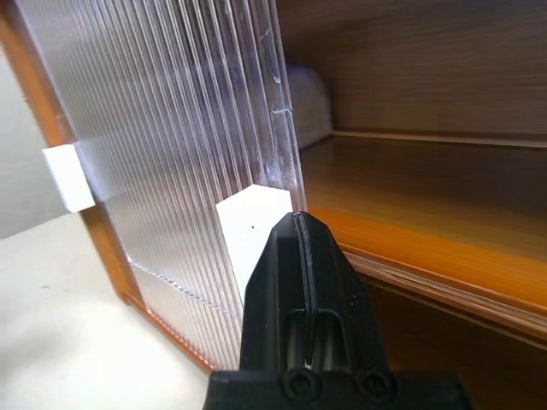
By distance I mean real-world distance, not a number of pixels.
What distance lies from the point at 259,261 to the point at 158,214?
13.2cm

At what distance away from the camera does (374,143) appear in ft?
1.124

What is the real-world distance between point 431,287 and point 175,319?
0.173 m

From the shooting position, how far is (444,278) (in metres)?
0.166

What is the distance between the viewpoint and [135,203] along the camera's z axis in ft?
0.705

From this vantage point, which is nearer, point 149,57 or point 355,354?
point 355,354

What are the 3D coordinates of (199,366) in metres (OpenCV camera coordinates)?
(-0.057, 0.133, 0.276)

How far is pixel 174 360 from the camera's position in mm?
293

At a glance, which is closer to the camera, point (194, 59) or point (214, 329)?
point (194, 59)

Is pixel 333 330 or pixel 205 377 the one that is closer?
pixel 333 330

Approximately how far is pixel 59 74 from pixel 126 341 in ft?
0.784

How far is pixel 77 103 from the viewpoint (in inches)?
8.27

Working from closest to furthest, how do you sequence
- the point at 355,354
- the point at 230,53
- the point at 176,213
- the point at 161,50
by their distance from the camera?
1. the point at 355,354
2. the point at 230,53
3. the point at 161,50
4. the point at 176,213

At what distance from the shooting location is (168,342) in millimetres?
311

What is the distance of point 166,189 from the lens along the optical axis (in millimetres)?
182

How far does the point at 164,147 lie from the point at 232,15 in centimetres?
8.0

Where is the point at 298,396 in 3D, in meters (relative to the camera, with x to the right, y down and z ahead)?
(0.005, 0.033, 0.057)

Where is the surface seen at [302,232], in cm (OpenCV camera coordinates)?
(0.9, 0.8, 9.1)

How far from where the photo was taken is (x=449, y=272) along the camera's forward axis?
0.174 metres

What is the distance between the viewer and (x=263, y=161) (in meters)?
0.118

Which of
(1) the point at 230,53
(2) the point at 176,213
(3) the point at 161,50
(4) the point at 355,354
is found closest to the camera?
(4) the point at 355,354

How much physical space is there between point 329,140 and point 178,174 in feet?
0.769
